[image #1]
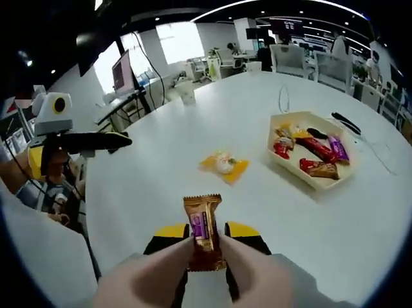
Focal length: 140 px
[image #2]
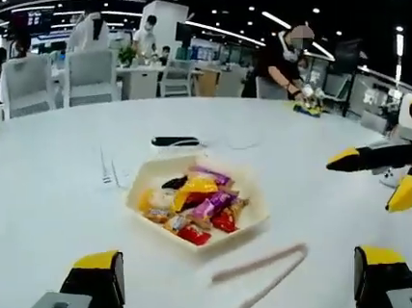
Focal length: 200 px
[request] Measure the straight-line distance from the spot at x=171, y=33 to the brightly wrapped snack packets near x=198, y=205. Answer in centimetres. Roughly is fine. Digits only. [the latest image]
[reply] 512
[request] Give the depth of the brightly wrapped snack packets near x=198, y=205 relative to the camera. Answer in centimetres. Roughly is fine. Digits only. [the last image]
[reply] 30
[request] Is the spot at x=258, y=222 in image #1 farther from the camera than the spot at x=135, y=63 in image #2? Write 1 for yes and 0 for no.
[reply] 0
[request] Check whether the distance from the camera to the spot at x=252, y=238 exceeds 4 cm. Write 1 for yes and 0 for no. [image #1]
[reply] 1
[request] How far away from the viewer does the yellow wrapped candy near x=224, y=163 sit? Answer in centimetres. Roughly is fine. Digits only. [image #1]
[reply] 22
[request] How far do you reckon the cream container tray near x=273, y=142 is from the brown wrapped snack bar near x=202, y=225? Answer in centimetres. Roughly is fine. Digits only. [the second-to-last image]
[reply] 19
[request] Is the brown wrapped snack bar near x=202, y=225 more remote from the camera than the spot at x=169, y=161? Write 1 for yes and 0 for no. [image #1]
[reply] 0
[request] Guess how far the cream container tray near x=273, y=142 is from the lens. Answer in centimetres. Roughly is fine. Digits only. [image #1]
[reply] 23
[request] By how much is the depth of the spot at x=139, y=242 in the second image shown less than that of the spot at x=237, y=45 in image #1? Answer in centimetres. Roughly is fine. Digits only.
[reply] 377
